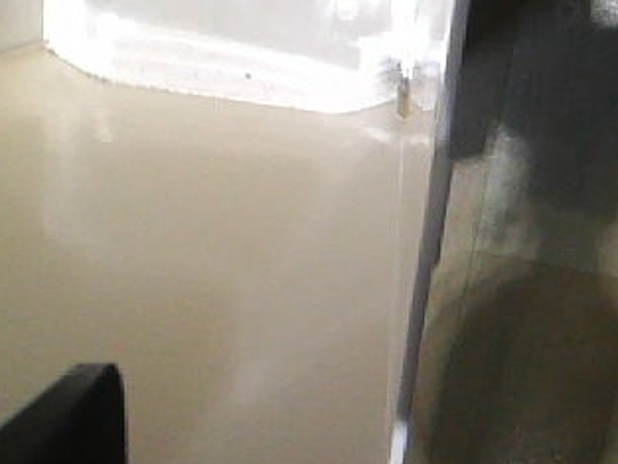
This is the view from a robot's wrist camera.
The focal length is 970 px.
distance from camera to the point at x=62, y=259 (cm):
40.0
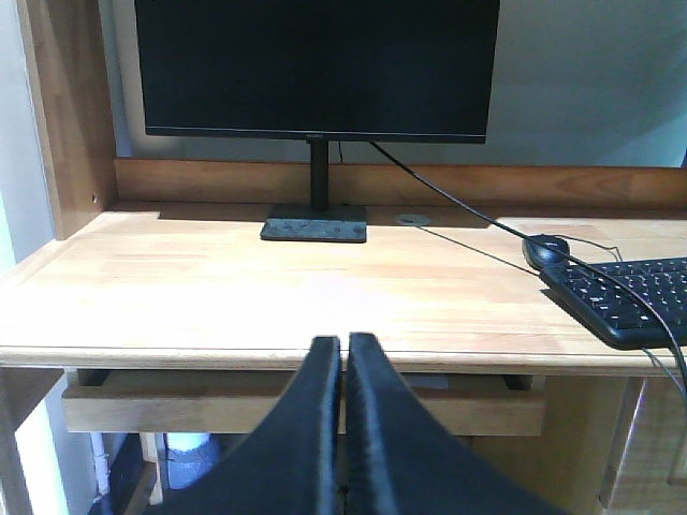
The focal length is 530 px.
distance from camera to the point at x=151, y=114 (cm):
86.9
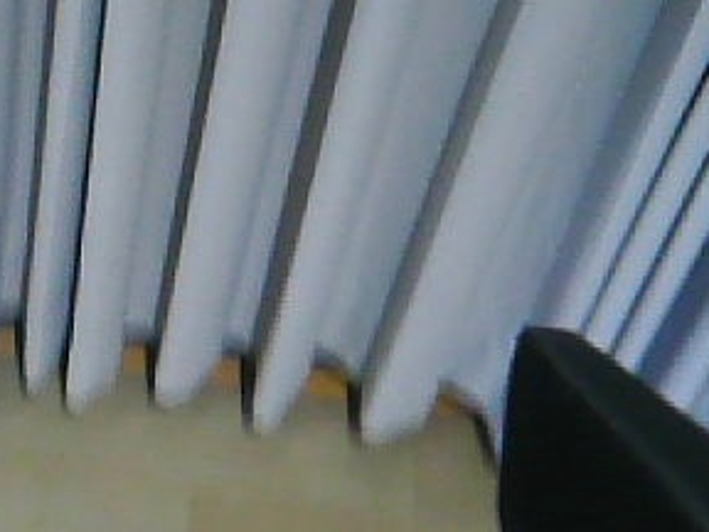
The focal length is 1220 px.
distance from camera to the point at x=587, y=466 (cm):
10.7
